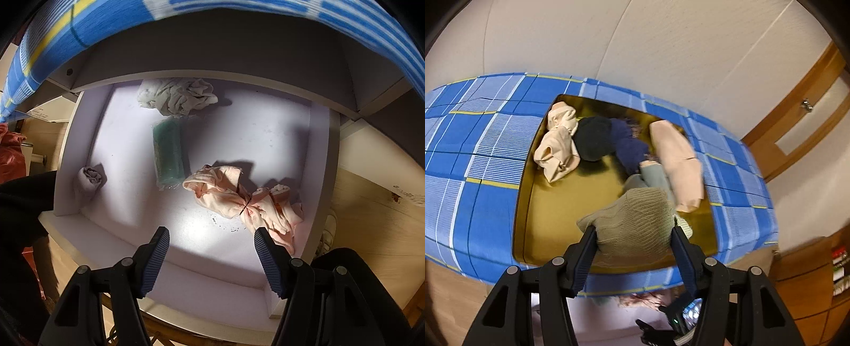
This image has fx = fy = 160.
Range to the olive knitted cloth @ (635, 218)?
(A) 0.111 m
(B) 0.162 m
(A) 0.111 m
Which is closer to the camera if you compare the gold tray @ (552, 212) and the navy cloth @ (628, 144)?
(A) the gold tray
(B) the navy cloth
(A) the gold tray
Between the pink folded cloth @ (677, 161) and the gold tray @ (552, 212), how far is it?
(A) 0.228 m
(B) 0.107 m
(A) 0.228 m
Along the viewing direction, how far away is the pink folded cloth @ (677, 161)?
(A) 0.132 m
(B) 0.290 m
(B) 0.290 m
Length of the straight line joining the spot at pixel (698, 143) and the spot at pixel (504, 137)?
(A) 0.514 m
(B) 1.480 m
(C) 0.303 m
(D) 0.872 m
(A) 0.514 m
